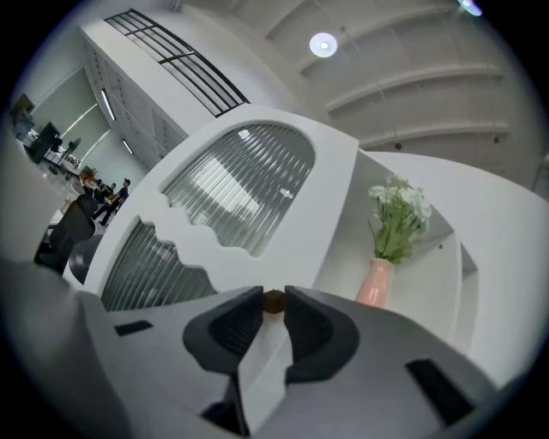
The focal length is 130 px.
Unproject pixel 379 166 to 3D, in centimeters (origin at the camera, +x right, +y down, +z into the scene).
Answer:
(22.9, -11.9, 22.8)

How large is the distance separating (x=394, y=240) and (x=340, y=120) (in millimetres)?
4818

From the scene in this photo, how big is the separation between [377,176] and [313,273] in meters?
0.276

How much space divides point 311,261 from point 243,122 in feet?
0.921

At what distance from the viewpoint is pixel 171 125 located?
3.701ft

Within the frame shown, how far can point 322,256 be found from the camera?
5.11 inches

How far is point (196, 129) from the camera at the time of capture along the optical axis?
121.8cm

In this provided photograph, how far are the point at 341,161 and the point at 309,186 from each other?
8.9cm

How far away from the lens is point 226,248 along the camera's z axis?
0.417ft

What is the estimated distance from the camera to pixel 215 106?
1491 mm

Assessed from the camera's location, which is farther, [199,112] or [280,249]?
[199,112]

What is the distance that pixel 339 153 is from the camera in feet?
0.655

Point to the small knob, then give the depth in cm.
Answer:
(273,300), 10.2 cm

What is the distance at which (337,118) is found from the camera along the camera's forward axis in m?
3.270

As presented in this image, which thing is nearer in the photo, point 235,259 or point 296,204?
point 235,259

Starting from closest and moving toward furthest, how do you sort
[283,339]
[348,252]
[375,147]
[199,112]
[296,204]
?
[283,339]
[296,204]
[348,252]
[199,112]
[375,147]

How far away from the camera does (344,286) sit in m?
0.325

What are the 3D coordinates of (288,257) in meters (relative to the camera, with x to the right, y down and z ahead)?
(0.013, 0.037, 0.128)
